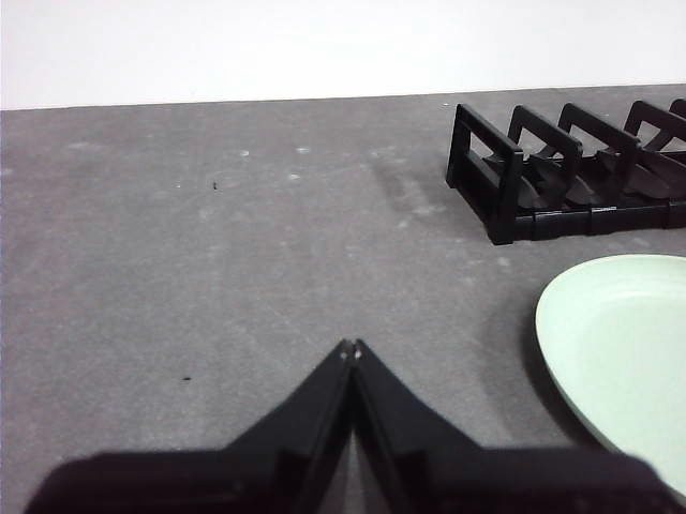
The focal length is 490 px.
Input: Please identify which of the green plate at (x=628, y=359) and pixel (x=638, y=434) is nearest the camera.
Output: Pretty sure it's pixel (x=638, y=434).
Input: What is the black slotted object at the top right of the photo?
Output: A dish rack
Input: how far is it the green plate at (x=628, y=359) to pixel (x=436, y=443)
Measure in centimeters.
Output: They're about 25.2 cm apart.
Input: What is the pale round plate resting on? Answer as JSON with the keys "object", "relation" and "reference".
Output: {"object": "plate", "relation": "on", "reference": "grey tabletop"}
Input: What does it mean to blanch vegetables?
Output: Boil briefly, then cool in ice water
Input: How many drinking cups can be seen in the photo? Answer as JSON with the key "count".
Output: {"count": 0}
Input: What distance separates pixel (x=565, y=193) from the camera? Measure in centimeters.
Output: That's 38.8 cm.
